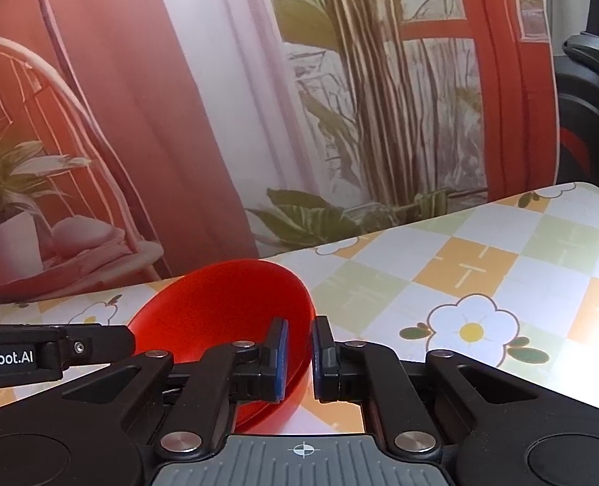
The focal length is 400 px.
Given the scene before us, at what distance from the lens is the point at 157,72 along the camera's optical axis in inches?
13.60

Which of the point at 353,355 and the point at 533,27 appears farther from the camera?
the point at 533,27

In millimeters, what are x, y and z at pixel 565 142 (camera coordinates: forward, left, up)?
(498, -409, 151)

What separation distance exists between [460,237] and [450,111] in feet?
0.591

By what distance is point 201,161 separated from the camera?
414 mm

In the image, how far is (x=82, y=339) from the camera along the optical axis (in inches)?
6.07

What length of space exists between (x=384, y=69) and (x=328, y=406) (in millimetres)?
321

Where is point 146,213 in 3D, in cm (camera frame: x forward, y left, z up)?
(44.6, 18.0, 3.4)

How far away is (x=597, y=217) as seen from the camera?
25.3cm

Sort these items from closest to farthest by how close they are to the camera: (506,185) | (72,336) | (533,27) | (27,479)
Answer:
(27,479)
(72,336)
(533,27)
(506,185)

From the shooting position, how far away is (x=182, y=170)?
41.8 cm

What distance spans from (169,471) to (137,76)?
37.9 cm

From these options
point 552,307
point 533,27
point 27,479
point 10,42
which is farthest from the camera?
point 533,27

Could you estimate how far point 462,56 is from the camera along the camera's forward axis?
1.171 ft

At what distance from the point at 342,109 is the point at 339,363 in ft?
1.107

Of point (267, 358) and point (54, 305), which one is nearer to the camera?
point (267, 358)

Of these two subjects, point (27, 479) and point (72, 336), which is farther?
point (72, 336)

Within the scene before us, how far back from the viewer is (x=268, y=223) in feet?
1.511

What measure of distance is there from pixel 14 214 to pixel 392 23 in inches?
19.32

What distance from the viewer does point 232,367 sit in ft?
0.296

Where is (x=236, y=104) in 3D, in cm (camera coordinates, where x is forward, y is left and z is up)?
(38.1, 6.3, 13.9)

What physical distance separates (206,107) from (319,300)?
9.06 inches

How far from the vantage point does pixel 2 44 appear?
278mm
